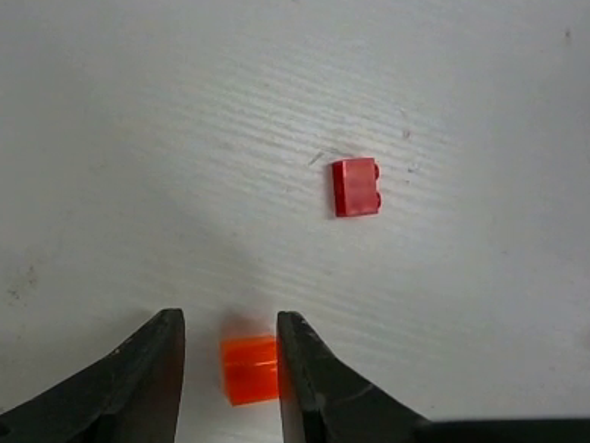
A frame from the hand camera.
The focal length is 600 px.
### Where in the image do you see a small orange brick, and how far from the camera (in m)? Don't guess: give "NOT_FOUND" if it isn't shown.
column 251, row 369, 0.16m

### Estimate the true distance between the spot at pixel column 190, row 199 and the spot at pixel column 282, row 49. Round it.
0.05m.

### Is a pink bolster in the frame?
No.

### How far from the camera would you say the spot at pixel column 517, row 161 is? Round it.
0.19m.

